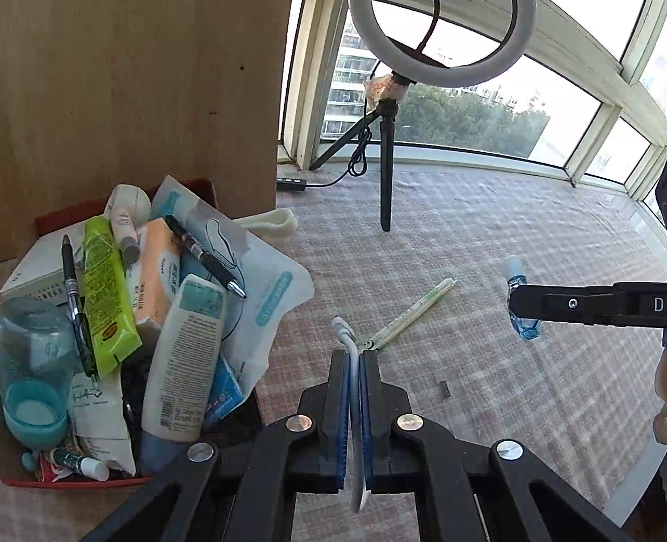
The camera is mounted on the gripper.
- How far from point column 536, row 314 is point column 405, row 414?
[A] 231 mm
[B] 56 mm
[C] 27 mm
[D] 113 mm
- [D] 113 mm
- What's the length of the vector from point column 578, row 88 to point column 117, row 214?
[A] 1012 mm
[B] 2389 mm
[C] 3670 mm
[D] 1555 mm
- [A] 1012 mm
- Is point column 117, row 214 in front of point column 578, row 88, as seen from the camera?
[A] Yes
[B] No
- [A] Yes
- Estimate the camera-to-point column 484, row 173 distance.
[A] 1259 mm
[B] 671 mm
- [B] 671 mm
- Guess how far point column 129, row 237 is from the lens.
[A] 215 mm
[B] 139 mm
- [A] 215 mm
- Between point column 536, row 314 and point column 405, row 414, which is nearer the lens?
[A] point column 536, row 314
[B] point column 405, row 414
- [B] point column 405, row 414
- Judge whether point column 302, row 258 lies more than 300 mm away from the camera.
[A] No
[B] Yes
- [B] Yes
